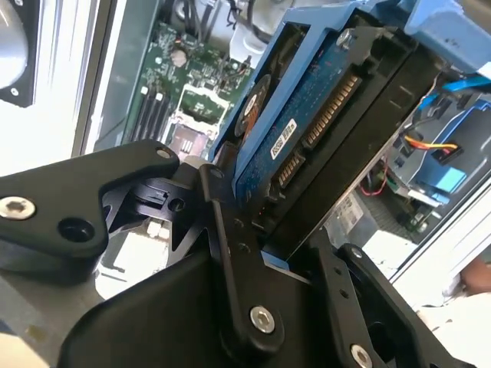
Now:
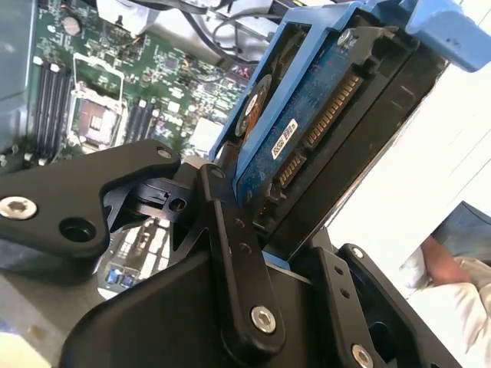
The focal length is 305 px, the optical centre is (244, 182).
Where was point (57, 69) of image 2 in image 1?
[160, 98]
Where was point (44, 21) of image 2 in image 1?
[152, 54]
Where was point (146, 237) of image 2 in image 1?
hidden
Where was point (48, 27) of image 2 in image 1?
[156, 59]
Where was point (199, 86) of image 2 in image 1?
hidden
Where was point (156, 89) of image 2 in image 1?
hidden
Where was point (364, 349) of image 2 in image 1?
on the gripper
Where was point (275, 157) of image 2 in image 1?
moved
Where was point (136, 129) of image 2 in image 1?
hidden
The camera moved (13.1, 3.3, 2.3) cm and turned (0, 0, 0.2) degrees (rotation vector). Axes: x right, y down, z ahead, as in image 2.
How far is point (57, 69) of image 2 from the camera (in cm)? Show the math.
In image 1: (160, 98)
Lens distortion: small
Corrected for the turn = (160, 98) rotated by (0, 0, -0.2) degrees = (160, 98)
Disparity in x = 160 - 57 = 103 px
Pixels from centre = 160 - 244 = -84 px
Depth = (focal length · move right - pixels from centre · move ahead) / disparity = (305 · 13.1 - (-84) · 2.3) / 103 = (3995.5 - (-193.2)) / 103 = 4188.7 / 103 = 40.7 cm
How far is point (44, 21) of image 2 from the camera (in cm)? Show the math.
In image 1: (152, 54)
Lens distortion: small
Corrected for the turn = (152, 54) rotated by (0, 0, -0.2) degrees = (152, 54)
Disparity in x = 152 - 44 = 108 px
Pixels from centre = 152 - 244 = -92 px
Depth = (focal length · move right - pixels from centre · move ahead) / disparity = (305 · 13.1 - (-92) · 2.3) / 108 = (3995.5 - (-211.6)) / 108 = 4207.1 / 108 = 39.0 cm
